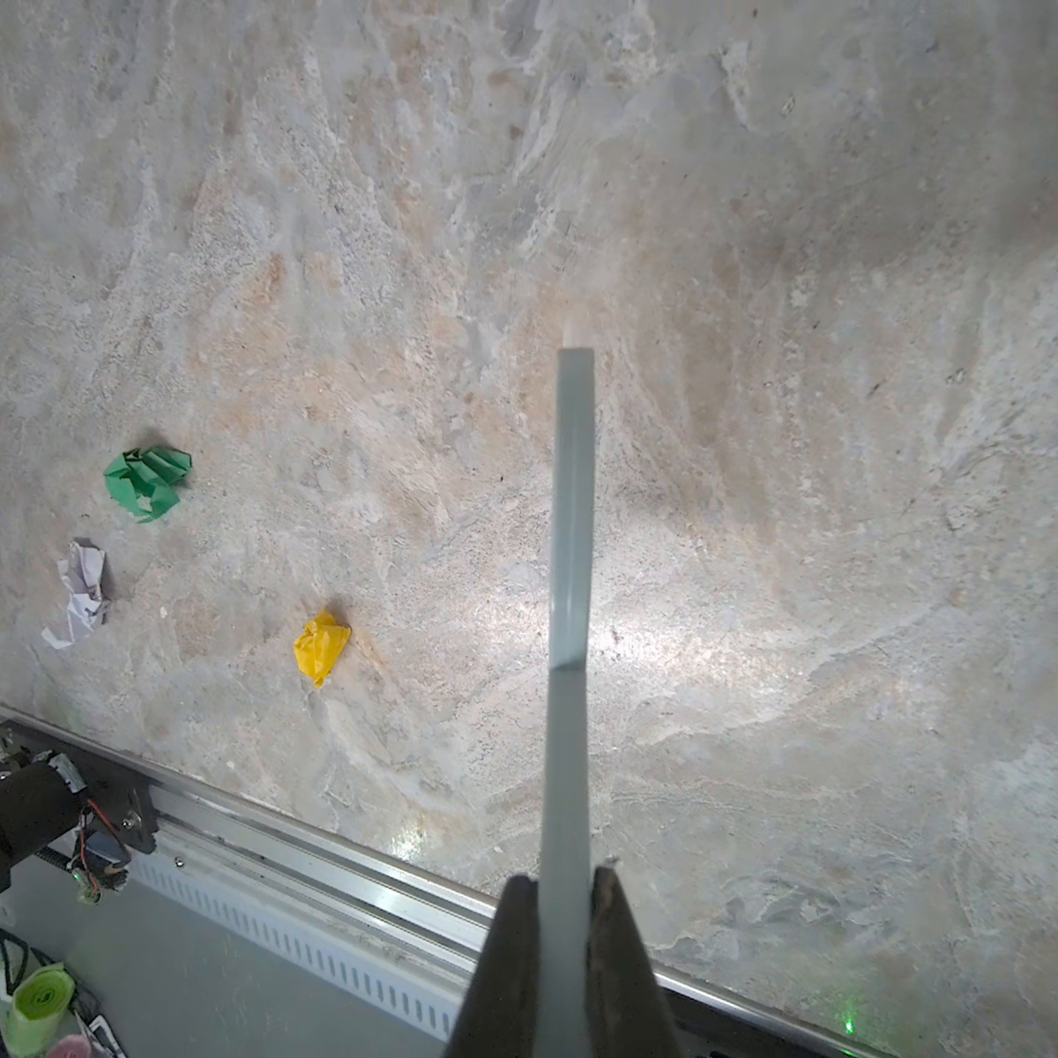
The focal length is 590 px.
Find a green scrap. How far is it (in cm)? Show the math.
Position in the image: (145, 472)
Endpoints: (123, 506), (173, 450)
Span in the image = √((173 − 123)² + (506 − 450)²) = 75 px
Real span ≈ 4.2 cm
Depth = focal length × real span / span in the image = 590 × 4.2 / 75 = 33.0 cm
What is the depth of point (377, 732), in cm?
35.1
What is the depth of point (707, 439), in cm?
22.5
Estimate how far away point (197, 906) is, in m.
0.496
